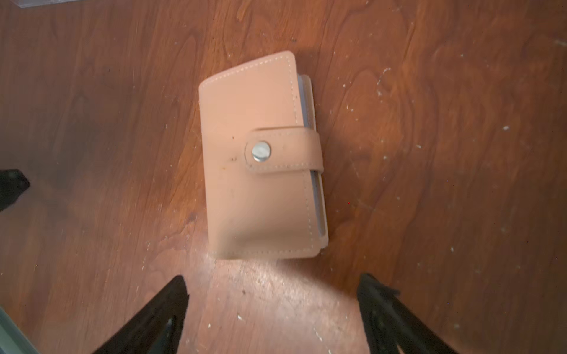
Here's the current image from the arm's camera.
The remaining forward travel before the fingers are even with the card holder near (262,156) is 3.4 cm.
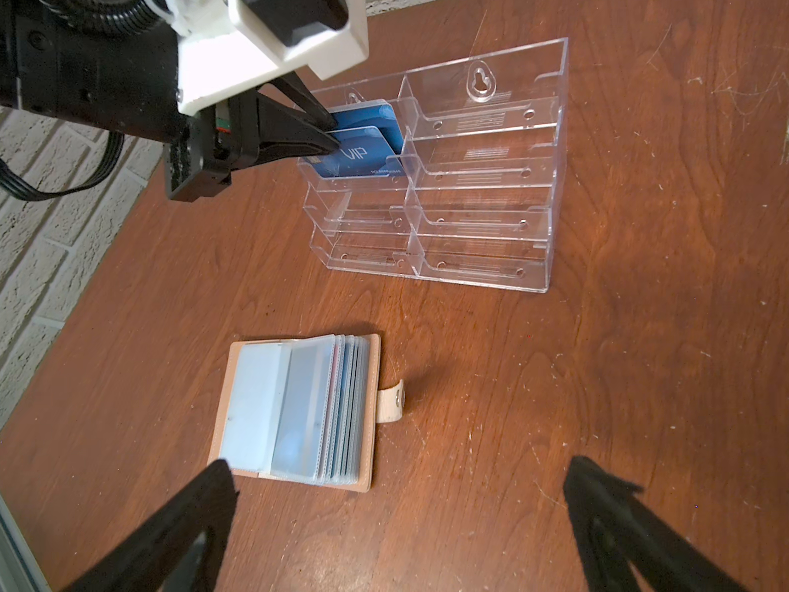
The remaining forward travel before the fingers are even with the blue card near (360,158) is 21.6 cm.
